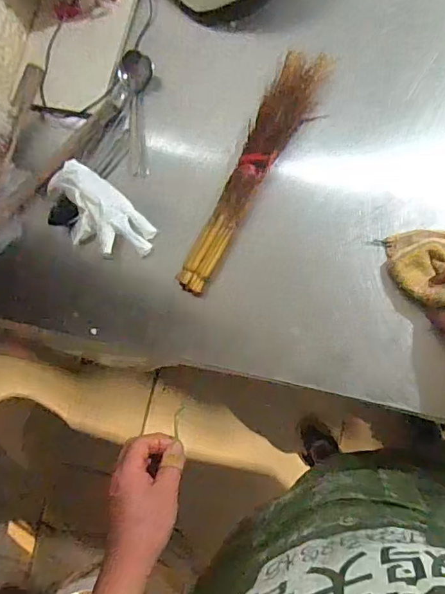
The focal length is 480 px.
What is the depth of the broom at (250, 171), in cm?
61.7
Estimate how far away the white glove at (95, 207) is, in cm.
62.7
